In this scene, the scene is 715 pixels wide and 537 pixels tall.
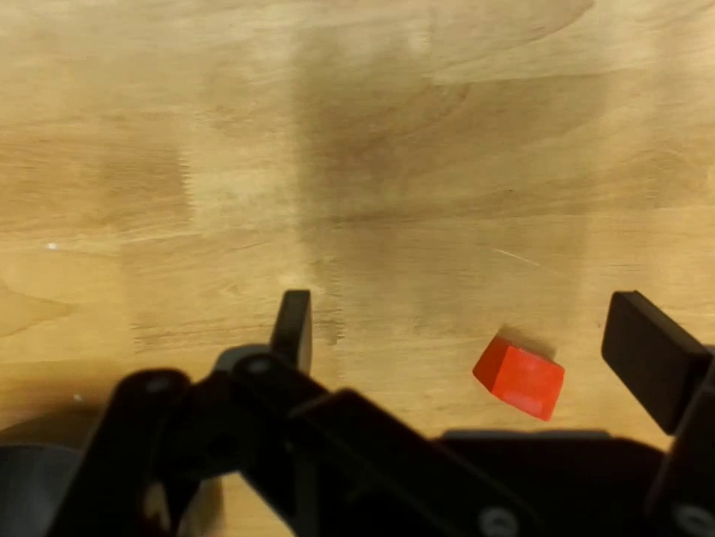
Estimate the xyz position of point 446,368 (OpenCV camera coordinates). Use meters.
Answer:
(0.058, 0.065, 0.355)

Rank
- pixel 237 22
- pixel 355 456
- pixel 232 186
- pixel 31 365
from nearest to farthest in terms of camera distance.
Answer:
pixel 355 456
pixel 237 22
pixel 232 186
pixel 31 365

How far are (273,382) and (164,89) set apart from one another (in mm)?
242

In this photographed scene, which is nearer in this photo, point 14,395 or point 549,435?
point 549,435

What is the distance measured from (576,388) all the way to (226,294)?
0.771 feet

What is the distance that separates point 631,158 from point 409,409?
8.09 inches

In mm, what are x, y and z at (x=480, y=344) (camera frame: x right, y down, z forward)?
(79, 48, 349)

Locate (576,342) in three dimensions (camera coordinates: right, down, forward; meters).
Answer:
(0.140, 0.047, 0.346)

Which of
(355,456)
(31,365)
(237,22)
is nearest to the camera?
(355,456)

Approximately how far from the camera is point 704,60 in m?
0.287

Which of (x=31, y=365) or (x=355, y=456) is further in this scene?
(x=31, y=365)

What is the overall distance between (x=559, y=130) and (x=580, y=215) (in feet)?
0.171

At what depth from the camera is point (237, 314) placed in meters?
0.345

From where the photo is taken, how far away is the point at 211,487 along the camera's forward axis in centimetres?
39.1

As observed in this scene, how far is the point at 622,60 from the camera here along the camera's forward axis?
288mm

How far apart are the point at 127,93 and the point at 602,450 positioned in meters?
0.295

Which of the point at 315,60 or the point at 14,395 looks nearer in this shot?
the point at 315,60

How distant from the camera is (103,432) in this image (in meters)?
0.093

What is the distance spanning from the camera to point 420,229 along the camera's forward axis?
323 millimetres

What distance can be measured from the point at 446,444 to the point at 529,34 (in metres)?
0.256

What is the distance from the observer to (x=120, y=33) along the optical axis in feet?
0.951

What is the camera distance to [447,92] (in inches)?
11.65

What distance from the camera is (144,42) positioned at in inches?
11.46
